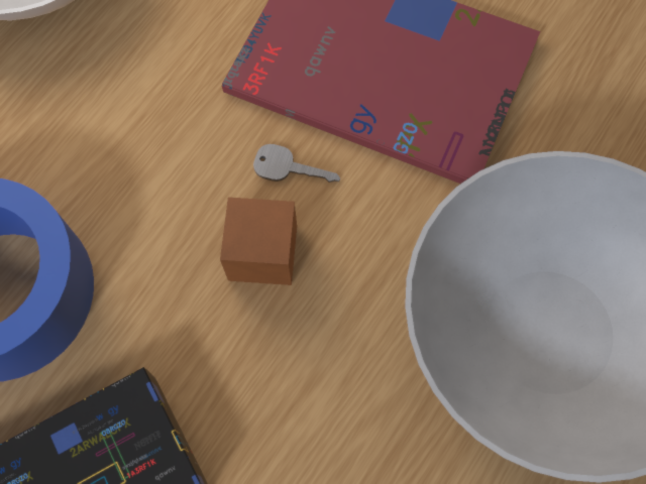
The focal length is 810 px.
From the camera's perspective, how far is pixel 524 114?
53.2 cm

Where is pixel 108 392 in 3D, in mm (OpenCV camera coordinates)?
(-116, 82, 438)

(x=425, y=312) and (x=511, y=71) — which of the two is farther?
(x=511, y=71)

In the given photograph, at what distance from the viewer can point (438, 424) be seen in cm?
46.2

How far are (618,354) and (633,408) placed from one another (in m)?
0.04

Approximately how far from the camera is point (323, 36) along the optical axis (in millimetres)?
544

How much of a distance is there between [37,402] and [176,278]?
10.7cm

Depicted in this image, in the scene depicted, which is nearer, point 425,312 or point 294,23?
point 425,312

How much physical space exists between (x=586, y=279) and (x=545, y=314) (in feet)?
0.11

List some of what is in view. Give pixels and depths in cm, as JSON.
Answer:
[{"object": "book", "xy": [389, 76], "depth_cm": 53.3}, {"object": "bowl", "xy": [539, 313], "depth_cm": 48.0}, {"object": "block", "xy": [258, 241], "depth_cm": 46.1}, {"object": "key", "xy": [285, 165], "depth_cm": 51.7}]

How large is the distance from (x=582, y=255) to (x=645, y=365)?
7.3cm

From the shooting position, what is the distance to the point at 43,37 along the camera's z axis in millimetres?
557

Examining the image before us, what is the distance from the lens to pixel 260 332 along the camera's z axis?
482mm

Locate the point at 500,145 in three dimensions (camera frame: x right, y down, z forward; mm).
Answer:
(115, -62, 524)

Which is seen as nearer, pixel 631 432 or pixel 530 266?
pixel 631 432

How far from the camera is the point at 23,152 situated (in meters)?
0.53

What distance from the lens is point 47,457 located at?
1.397ft

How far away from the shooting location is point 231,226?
465 millimetres
